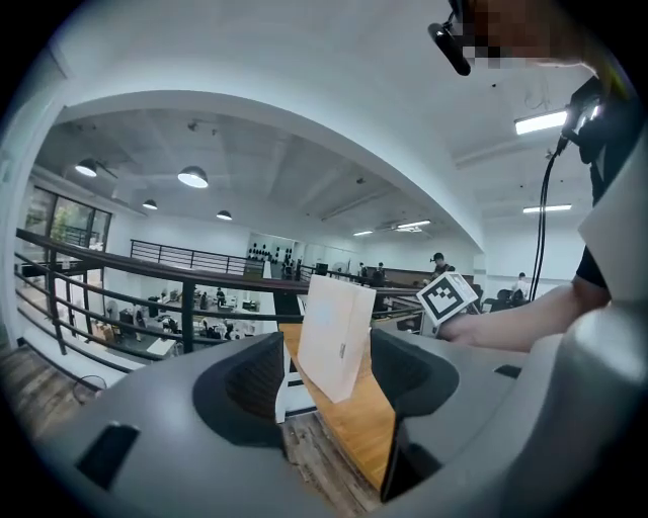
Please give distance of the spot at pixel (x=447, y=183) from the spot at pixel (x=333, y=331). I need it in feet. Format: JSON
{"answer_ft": 9.3}

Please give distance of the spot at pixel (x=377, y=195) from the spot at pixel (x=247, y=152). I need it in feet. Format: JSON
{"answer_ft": 11.7}

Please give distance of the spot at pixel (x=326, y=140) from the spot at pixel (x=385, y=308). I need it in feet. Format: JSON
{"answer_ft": 9.1}

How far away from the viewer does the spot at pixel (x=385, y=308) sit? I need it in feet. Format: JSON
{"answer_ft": 8.9}

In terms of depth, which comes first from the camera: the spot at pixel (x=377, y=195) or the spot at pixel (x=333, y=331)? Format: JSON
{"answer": "spot at pixel (x=333, y=331)"}

